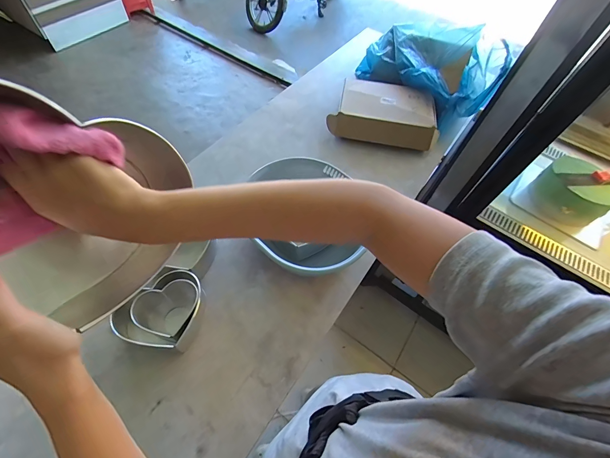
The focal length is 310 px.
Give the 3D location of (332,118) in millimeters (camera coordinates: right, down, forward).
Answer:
(85, -355, 968)

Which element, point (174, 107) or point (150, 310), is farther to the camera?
point (174, 107)

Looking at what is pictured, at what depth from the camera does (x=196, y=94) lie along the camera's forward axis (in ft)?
6.83

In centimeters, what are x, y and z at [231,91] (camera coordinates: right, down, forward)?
(-52.9, -98.0, 212.8)

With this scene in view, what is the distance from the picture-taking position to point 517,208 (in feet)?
3.30

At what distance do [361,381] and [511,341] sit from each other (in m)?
0.29

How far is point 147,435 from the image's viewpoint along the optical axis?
540 mm

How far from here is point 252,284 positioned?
72.2 cm

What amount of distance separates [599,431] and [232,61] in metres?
2.67

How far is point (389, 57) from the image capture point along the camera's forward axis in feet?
3.42

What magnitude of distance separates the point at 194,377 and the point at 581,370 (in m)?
0.60

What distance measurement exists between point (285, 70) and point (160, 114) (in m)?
1.03

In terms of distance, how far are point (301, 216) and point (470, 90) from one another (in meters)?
1.04

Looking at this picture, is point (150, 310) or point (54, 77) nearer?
point (150, 310)

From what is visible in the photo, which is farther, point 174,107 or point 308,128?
point 174,107

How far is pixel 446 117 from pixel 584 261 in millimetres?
584

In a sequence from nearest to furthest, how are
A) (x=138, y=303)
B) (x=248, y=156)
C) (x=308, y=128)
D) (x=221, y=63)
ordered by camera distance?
1. (x=138, y=303)
2. (x=248, y=156)
3. (x=308, y=128)
4. (x=221, y=63)

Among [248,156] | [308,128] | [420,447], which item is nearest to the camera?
[420,447]

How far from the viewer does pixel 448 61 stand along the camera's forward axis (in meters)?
1.07

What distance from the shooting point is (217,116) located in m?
1.95

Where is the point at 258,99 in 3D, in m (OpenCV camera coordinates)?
(-0.320, -0.886, 2.050)

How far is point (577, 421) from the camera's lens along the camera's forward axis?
0.556ft

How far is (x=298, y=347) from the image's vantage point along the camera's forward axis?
657mm
